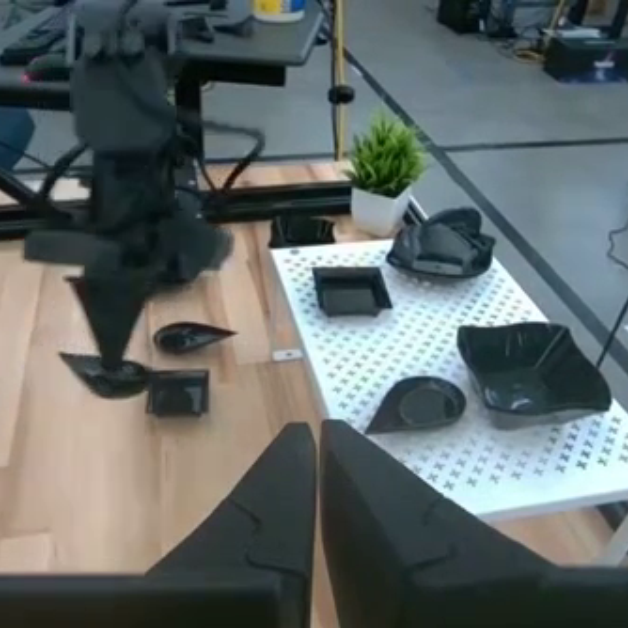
Input: Before I do anything, I need to know how wide the small green potted plant is.
A) 84 millimetres
B) 36 millimetres
C) 55 millimetres
Output: A
Input: real length of the small green potted plant?
A) 284 millimetres
B) 148 millimetres
C) 545 millimetres
Output: B
